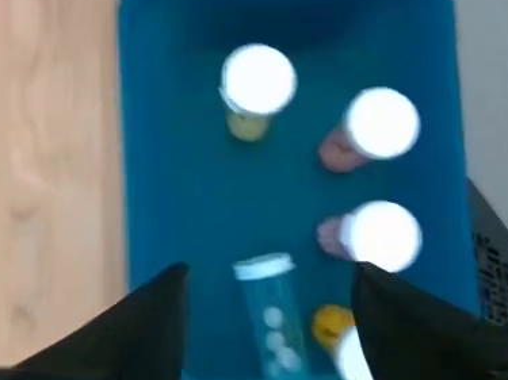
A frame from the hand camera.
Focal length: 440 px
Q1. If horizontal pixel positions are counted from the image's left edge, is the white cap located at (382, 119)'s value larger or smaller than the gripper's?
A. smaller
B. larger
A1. B. larger

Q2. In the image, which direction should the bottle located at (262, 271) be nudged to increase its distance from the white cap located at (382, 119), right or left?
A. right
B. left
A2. B. left

